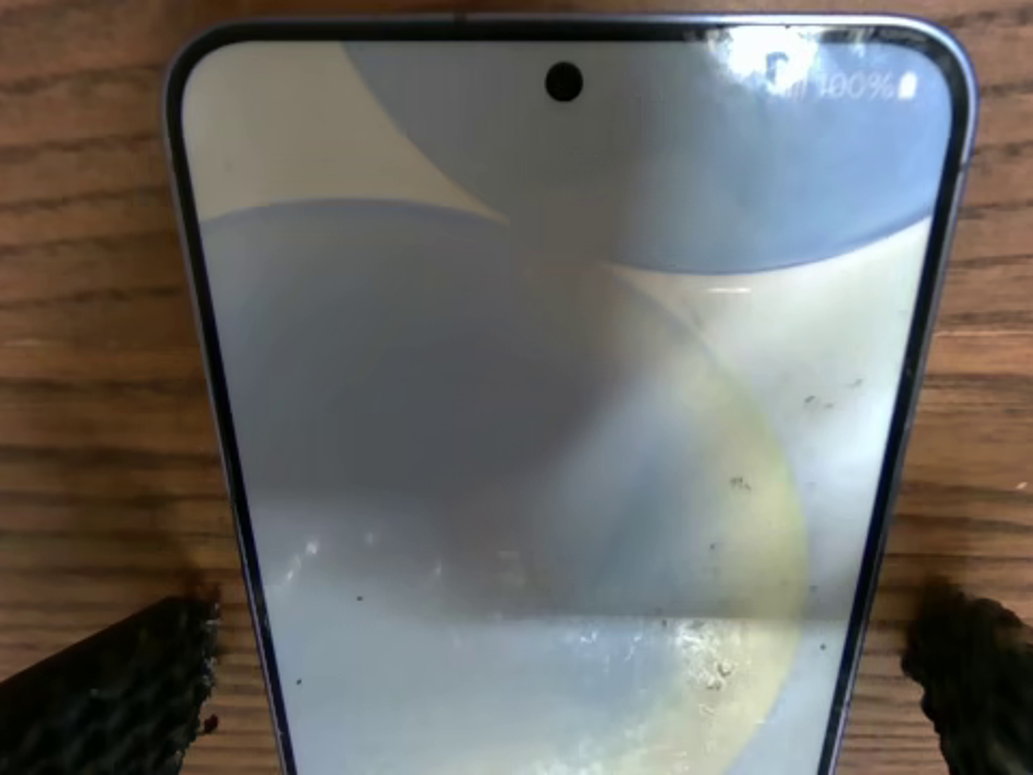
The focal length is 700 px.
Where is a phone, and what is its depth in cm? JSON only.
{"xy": [571, 233], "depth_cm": 7.2}
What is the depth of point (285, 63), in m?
0.068
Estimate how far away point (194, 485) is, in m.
0.089
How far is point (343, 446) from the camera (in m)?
0.082
